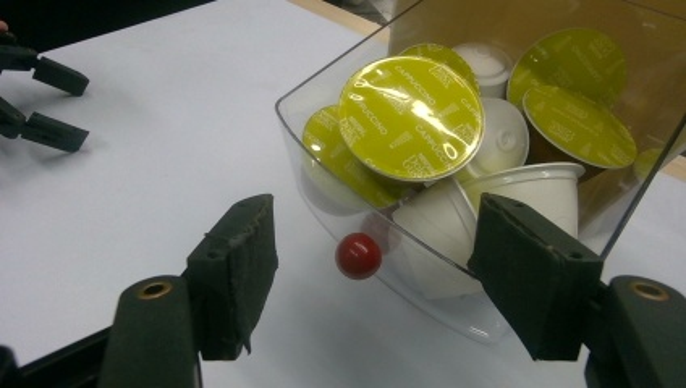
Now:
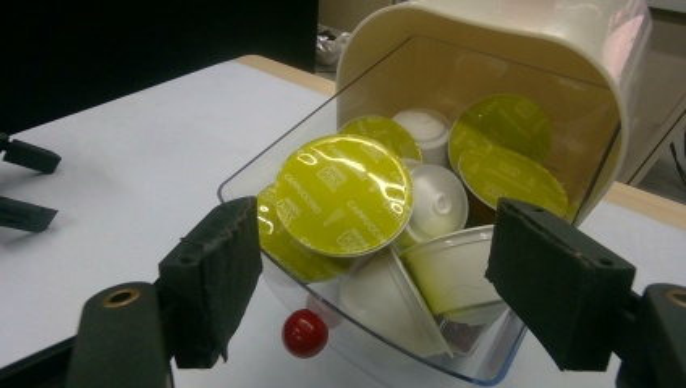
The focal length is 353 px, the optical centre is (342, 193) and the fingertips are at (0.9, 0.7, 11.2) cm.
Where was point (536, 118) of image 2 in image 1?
[612, 59]
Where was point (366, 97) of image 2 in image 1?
[419, 28]
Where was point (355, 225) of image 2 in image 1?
[422, 150]
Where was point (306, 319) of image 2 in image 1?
[361, 242]
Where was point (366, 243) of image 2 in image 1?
[433, 169]
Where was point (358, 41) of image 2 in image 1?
out of view
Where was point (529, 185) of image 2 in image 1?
[597, 129]
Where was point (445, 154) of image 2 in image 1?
[504, 93]
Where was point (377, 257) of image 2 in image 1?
[437, 187]
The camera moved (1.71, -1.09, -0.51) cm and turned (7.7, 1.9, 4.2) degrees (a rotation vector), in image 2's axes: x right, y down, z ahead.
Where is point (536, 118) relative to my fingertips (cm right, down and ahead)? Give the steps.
Same point in image 1: (612, 59)
Lens distortion: small
Without the rotation = (612, 59) rotated by (-7.7, -1.9, -4.2) degrees = (575, 96)
Shift in x = 575 - 536 = 39 px
Pixels from centre = 575 - 342 = 233 px
Depth = (focal length * move right - pixels from centre * move ahead) / shift = (353 * 1.71 - 233 * (-0.51)) / 39 = (603.63 - (-118.83)) / 39 = 722.46 / 39 = 18.5 cm
Right of the camera = (x - centre x) * depth / focal length = (536 - 342) * 18.5 / 353 = 10.2 cm
Down from the camera = (y - centre y) * depth / focal length = (118 - 193) * 18.5 / 353 = -3.9 cm
Offset = (right, down, depth) - fingertips = (10.2, -3.9, 18.5) - (0.9, 0.7, 11.2) = (9.3, -4.6, 7.3) cm
Would closing now pinch that exact spot? no
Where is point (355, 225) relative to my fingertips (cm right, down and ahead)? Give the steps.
Same point in image 1: (422, 150)
Lens distortion: small
Without the rotation = (422, 150) rotated by (-7.7, -1.9, -4.2) degrees = (408, 193)
Shift in x = 408 - 355 = 53 px
Pixels from centre = 408 - 342 = 66 px
Depth = (focal length * move right - pixels from centre * move ahead) / shift = (353 * 1.71 - 66 * (-0.51)) / 53 = (603.63 - (-33.66)) / 53 = 637.29 / 53 = 12.0 cm
Right of the camera = (x - centre x) * depth / focal length = (355 - 342) * 12.0 / 353 = 0.4 cm
Down from the camera = (y - centre y) * depth / focal length = (225 - 193) * 12.0 / 353 = 1.1 cm
Offset = (right, down, depth) - fingertips = (0.4, 1.1, 12.0) - (0.9, 0.7, 11.2) = (-0.5, 0.4, 0.8) cm
Would closing now pinch that exact spot? maybe
